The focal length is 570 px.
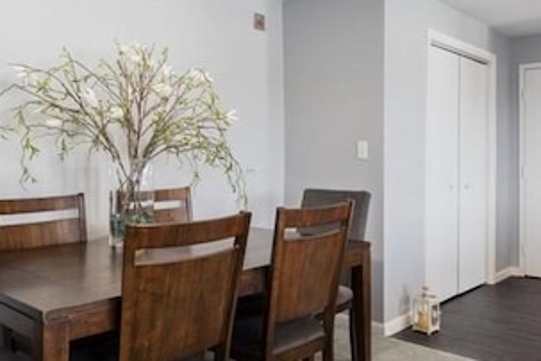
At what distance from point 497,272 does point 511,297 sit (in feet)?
1.96

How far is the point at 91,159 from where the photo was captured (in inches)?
120

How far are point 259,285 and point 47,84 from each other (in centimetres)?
143

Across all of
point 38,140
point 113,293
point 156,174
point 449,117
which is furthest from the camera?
point 449,117

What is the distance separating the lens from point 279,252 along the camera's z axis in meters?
2.03

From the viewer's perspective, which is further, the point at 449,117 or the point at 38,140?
the point at 449,117

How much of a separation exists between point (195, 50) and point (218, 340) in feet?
7.03

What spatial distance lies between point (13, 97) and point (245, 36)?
5.34 feet

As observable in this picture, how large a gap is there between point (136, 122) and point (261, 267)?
1038 mm

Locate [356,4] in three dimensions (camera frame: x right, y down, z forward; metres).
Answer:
(0.56, -1.13, 3.63)

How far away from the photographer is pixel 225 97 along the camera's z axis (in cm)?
372

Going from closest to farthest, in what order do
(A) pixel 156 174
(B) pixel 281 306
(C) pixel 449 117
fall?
(B) pixel 281 306 < (A) pixel 156 174 < (C) pixel 449 117

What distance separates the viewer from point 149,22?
10.8ft

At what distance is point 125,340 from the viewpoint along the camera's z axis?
1.61 m

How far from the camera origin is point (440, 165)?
161 inches

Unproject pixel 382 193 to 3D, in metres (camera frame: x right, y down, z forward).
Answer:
(0.71, 0.08, 3.53)

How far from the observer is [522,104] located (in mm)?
5085

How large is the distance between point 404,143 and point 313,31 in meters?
1.00

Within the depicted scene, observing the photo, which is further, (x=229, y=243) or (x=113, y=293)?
(x=229, y=243)

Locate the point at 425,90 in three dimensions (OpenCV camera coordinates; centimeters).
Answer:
(108, -62, 385)

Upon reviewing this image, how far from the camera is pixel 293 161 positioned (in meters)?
4.04

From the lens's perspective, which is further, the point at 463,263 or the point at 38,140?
the point at 463,263

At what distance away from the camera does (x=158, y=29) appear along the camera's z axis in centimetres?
334
